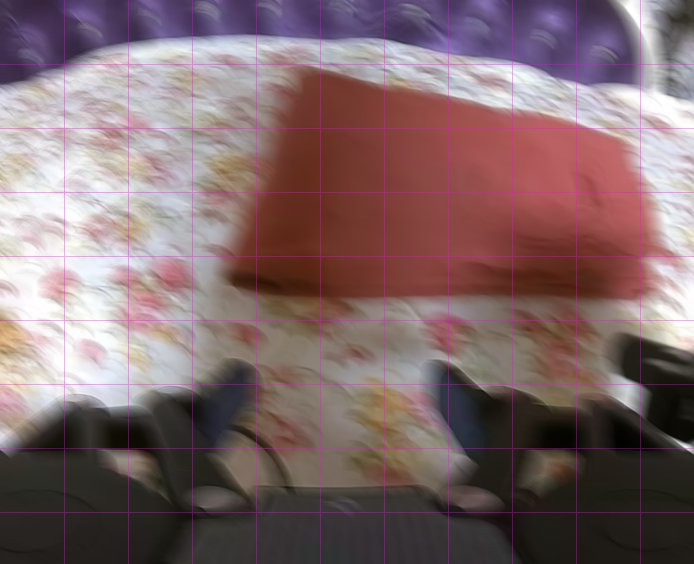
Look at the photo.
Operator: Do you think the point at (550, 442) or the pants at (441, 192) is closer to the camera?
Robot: the point at (550, 442)
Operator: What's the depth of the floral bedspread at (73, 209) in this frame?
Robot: 10.9 in
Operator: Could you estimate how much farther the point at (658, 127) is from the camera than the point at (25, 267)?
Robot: 7.9 in
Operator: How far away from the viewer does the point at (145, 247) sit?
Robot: 10.5 in
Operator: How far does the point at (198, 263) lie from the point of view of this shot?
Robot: 10.3 in
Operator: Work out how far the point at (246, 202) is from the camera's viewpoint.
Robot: 11.6 in
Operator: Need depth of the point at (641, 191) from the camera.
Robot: 10.5 in
